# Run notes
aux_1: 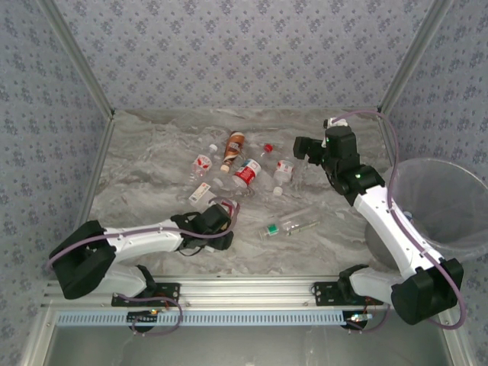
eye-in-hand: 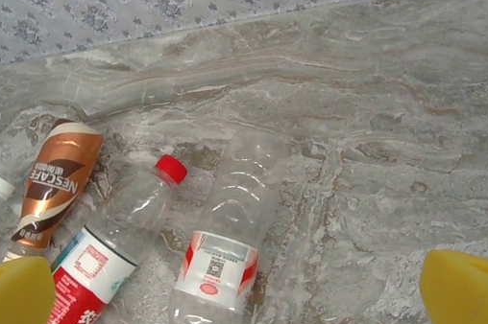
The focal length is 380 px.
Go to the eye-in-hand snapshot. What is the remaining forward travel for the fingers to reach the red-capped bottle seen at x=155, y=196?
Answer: ~24.9 centimeters
